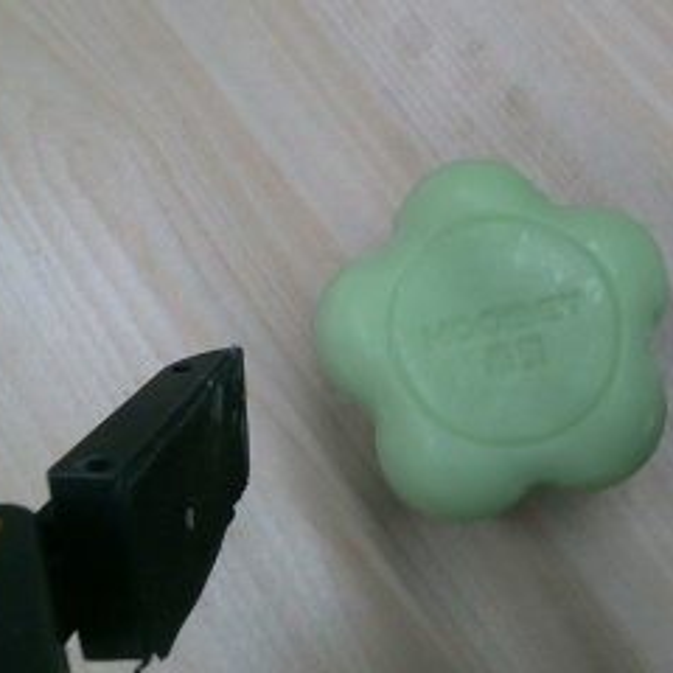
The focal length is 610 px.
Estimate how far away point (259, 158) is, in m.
0.143
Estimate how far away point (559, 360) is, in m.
0.101
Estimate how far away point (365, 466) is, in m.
0.134
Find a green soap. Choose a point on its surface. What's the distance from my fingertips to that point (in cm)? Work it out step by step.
Where the fingertips would meet: at (465, 371), depth ~ 11.2 cm
Green soap: at (489, 318), depth ~ 10.3 cm
Ahead = object depth - fingertip depth = 10.3 - 11.2 = -0.9 cm
Right of the fingertips ~ 0.3 cm
Down from the fingertips ~ -1.0 cm
Distance = sqrt(ahead**2 + right**2 + down**2) = sqrt((-0.9)**2 + 0.3**2 + (-1.0)**2) = 1.4 cm
